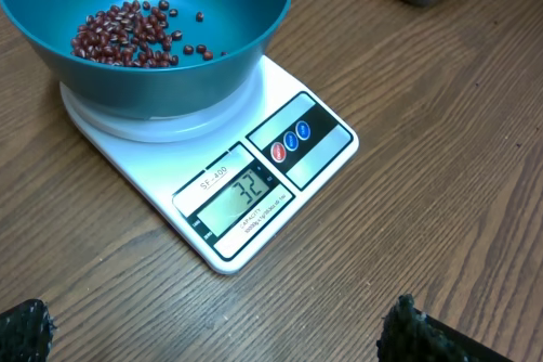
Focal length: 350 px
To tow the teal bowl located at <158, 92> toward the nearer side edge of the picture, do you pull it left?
Yes
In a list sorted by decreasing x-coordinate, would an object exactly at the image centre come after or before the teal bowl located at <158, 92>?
Before
